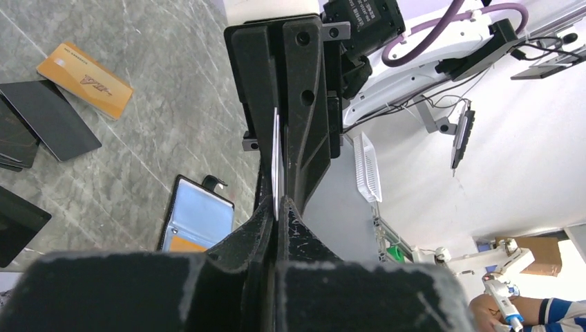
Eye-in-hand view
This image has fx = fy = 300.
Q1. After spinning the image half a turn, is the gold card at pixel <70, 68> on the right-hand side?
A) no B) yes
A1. B) yes

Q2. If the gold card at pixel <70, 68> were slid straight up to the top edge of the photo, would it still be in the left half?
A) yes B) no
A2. A) yes

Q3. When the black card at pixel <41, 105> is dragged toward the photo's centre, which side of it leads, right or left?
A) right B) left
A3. A) right

